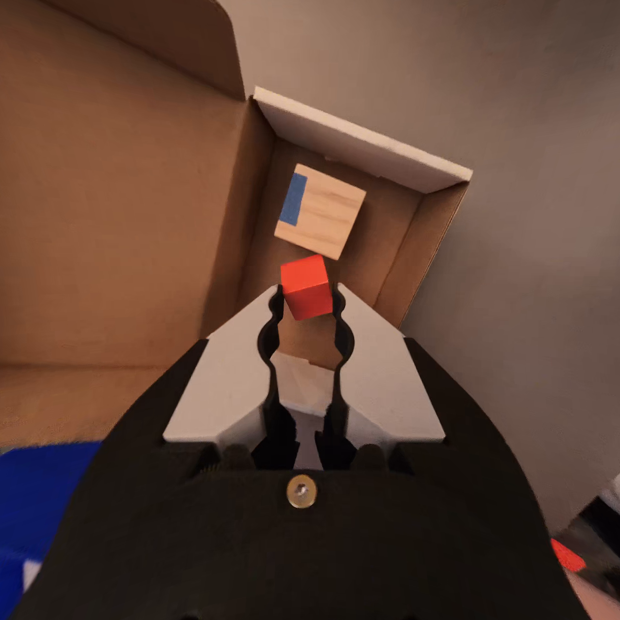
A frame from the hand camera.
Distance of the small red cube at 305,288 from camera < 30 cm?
yep
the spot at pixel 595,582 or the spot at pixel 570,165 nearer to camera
The spot at pixel 570,165 is closer.
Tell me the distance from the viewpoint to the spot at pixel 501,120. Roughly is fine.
I'd say 15 cm.
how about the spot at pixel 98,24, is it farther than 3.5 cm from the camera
yep
